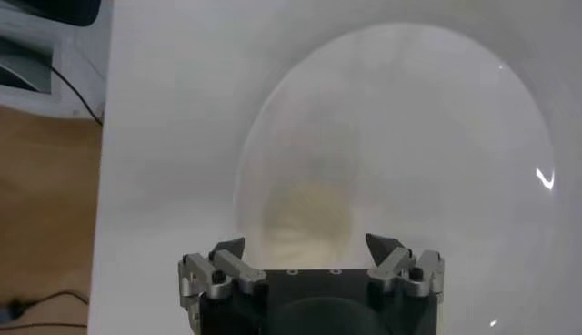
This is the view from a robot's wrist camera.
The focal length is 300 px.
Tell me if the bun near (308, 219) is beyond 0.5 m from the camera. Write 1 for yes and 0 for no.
0

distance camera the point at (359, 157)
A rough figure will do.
28 cm

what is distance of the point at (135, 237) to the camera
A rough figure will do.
26 cm

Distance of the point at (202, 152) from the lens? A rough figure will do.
26 cm

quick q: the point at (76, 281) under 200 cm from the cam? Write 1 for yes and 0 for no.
1

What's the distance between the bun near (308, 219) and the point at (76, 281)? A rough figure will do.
107 cm

